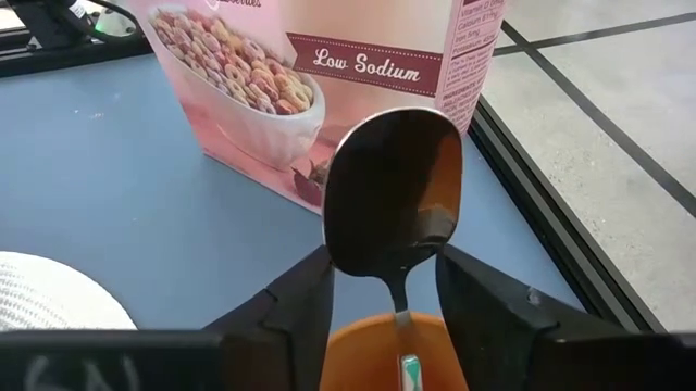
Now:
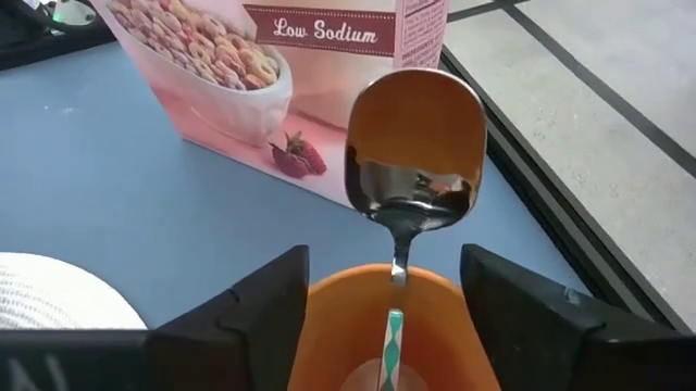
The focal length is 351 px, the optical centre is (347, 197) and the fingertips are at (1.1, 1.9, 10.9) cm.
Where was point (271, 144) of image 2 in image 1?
[294, 170]
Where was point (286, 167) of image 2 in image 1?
[306, 194]
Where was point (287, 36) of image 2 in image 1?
[327, 66]
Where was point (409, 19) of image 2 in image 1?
[455, 61]
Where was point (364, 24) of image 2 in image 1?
[409, 62]
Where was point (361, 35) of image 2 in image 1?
[404, 72]
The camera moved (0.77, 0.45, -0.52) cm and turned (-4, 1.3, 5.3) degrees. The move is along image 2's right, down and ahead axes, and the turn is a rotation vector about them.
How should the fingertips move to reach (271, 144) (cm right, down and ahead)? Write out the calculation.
In image 1: (294, 170)
Lens distortion: small
Without the rotation = (294, 170) rotated by (4, -1.3, -5.3) degrees = (282, 151)
Disparity in x = 282 - 271 = 11 px
Pixels from centre = 282 - 347 = -65 px
Depth = (focal length × move right - pixels from centre × move ahead) / disparity = (351 × 0.77 - (-65) × (-0.52)) / 11 = (270.27 - 33.8) / 11 = 236.47 / 11 = 21.5 cm
Right of the camera = (x - centre x) × depth / focal length = (271 - 347) × 21.5 / 351 = -4.7 cm
Down from the camera = (y - centre y) × depth / focal length = (144 - 197) × 21.5 / 351 = -3.2 cm
From the fingertips = (right, down, depth) - fingertips = (-4.7, -3.2, 21.5) - (1.1, 1.9, 10.9) = (-5.8, -5.1, 10.6) cm
Between the fingers? no
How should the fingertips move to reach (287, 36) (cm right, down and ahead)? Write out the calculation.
In image 1: (327, 66)
Lens distortion: small
Without the rotation = (327, 66) rotated by (4, -1.3, -5.3) degrees = (305, 40)
Disparity in x = 305 - 287 = 18 px
Pixels from centre = 305 - 347 = -42 px
Depth = (focal length × move right - pixels from centre × move ahead) / disparity = (351 × 0.77 - (-42) × (-0.52)) / 18 = (270.27 - 21.84) / 18 = 248.43 / 18 = 13.8 cm
Right of the camera = (x - centre x) × depth / focal length = (287 - 347) × 13.8 / 351 = -2.4 cm
Down from the camera = (y - centre y) × depth / focal length = (36 - 197) × 13.8 / 351 = -6.3 cm
From the fingertips = (right, down, depth) - fingertips = (-2.4, -6.3, 13.8) - (1.1, 1.9, 10.9) = (-3.5, -8.2, 2.9) cm
Between the fingers? no
